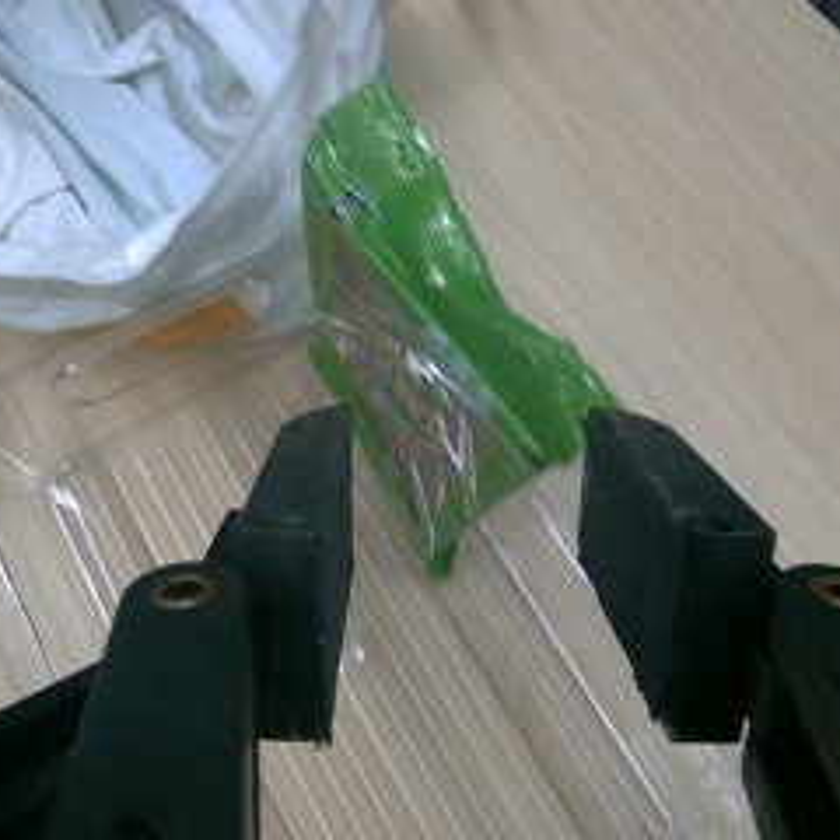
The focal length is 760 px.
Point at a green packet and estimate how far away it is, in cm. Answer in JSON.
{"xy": [470, 393], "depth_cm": 18.8}
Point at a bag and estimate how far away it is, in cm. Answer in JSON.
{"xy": [36, 148], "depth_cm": 35.0}
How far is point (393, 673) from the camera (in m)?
0.29
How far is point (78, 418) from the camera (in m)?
0.32
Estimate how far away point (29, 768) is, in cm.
6.4
